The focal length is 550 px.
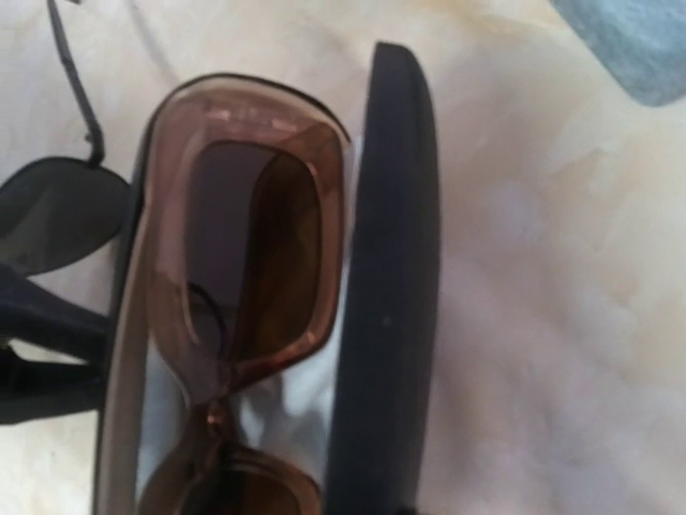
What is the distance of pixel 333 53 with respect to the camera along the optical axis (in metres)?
0.17

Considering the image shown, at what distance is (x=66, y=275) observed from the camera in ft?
0.69

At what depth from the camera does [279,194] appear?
0.14 meters

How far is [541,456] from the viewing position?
0.12 m

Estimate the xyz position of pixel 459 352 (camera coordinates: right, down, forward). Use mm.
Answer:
(31, 24, 137)

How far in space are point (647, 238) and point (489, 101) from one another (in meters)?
0.06

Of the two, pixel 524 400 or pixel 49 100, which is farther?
pixel 49 100

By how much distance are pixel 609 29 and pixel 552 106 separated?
3.6 centimetres

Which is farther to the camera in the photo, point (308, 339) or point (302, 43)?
point (302, 43)

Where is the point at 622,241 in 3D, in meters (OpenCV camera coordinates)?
(0.069, -0.004, 0.124)

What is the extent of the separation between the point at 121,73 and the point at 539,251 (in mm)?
185

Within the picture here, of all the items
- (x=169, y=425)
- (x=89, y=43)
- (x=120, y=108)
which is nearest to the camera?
(x=169, y=425)

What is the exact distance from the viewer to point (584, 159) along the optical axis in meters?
0.13

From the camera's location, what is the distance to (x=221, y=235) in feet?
0.43

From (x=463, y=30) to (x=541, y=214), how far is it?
6.1 centimetres

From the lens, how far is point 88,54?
0.770 feet

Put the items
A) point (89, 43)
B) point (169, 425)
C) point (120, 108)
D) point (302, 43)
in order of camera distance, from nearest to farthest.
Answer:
point (169, 425), point (302, 43), point (120, 108), point (89, 43)

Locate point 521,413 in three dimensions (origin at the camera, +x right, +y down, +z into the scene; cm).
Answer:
(4.5, 3.8, 12.8)

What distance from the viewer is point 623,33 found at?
100 mm

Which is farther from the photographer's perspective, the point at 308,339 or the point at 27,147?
the point at 27,147

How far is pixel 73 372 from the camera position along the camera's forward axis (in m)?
0.15

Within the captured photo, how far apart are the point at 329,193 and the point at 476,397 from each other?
2.49 inches

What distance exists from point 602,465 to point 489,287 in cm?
5.2
